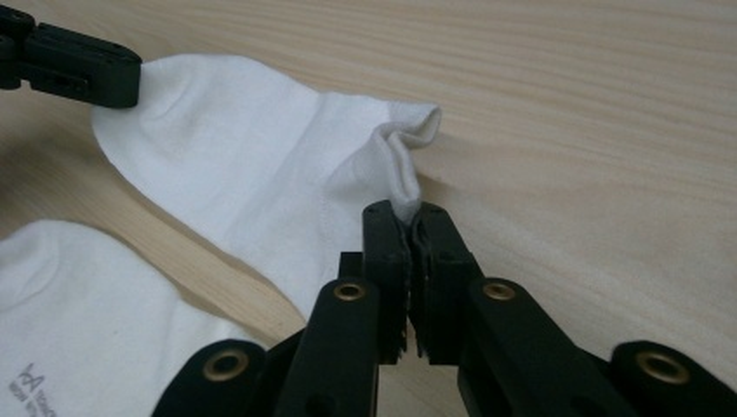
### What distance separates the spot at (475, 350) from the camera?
6.9 cm

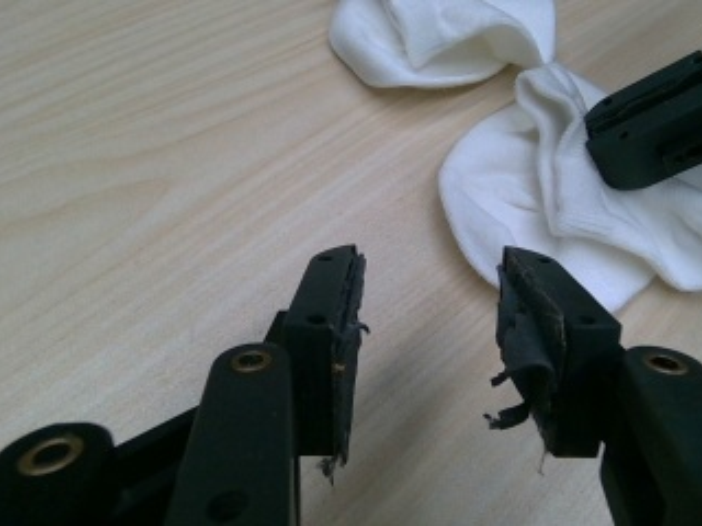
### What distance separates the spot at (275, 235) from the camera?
14.8 cm

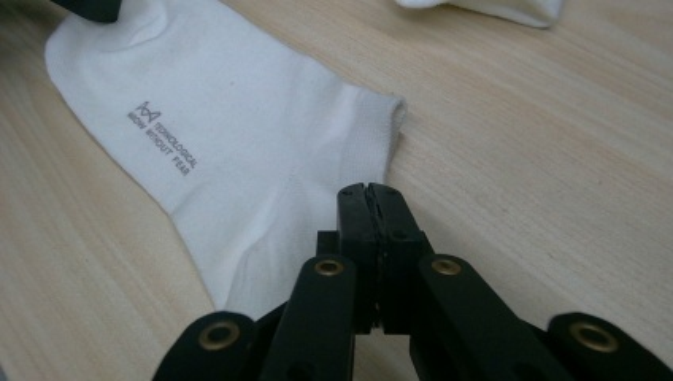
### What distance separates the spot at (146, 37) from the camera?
15.6 cm

